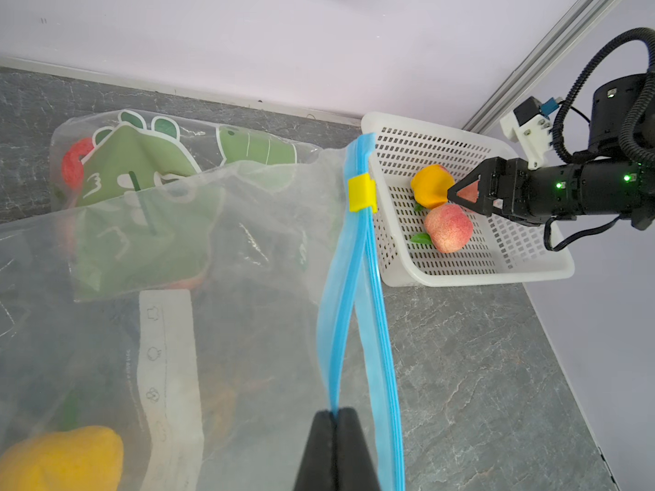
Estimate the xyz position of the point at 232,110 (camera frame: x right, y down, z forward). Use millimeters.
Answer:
(-156, -208, 512)

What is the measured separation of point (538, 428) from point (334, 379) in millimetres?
522

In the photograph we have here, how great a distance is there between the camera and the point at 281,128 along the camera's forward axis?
1.755ft

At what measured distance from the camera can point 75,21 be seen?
16.32 inches

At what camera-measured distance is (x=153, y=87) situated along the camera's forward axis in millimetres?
471

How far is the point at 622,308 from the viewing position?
510 mm

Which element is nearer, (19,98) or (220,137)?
(220,137)

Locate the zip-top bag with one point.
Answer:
(244, 277)

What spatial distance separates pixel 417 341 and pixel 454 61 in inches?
19.32

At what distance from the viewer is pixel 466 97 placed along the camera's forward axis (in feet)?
2.21

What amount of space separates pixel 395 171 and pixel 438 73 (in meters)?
0.21

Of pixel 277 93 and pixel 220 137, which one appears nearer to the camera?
pixel 220 137

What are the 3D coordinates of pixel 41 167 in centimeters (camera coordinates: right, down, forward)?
(-32.8, -8.4, 35.5)

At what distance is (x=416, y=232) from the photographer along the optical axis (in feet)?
1.77

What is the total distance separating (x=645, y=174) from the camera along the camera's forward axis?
0.903 feet

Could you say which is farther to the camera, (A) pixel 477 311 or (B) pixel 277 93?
(B) pixel 277 93

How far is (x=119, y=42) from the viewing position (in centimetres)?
44.7

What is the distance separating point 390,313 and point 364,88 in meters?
0.40
